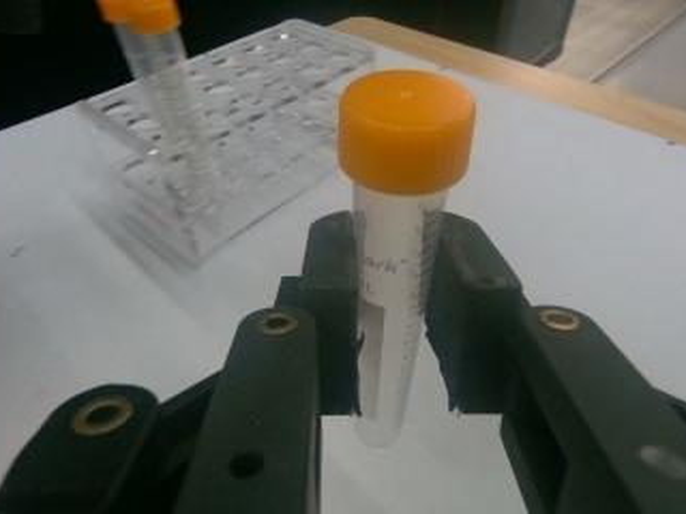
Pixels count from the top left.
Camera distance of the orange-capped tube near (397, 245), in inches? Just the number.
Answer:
2.9
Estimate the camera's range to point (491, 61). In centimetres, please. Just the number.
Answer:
47.8
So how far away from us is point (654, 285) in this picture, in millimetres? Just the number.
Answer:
240
